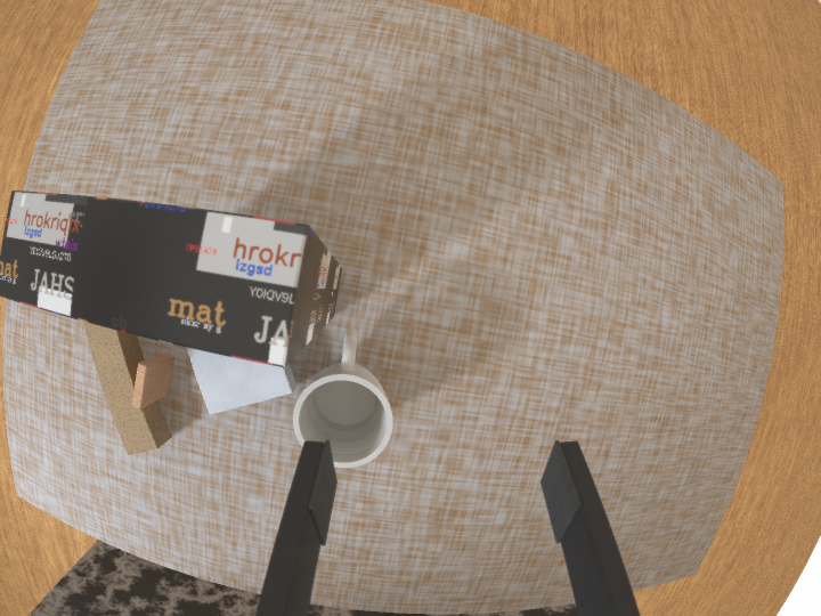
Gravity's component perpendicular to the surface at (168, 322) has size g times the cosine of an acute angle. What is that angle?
0°

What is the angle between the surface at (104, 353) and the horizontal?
0°

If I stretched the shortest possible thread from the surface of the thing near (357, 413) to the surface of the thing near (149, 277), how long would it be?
0.015 meters

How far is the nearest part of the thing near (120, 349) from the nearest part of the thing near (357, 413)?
0.153 meters

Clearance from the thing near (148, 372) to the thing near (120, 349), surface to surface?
0.006 meters

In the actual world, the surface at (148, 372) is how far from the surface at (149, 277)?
0.226 meters

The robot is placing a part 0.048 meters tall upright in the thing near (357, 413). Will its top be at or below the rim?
yes

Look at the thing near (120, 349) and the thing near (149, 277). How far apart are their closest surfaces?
0.077 meters

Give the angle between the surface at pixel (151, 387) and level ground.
90°

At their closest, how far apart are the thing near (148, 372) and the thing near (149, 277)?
0.066 meters

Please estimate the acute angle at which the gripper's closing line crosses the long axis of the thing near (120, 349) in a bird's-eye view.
73°

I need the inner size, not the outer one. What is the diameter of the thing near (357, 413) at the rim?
0.064 meters

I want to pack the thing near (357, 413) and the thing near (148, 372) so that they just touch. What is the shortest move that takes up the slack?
0.135 meters

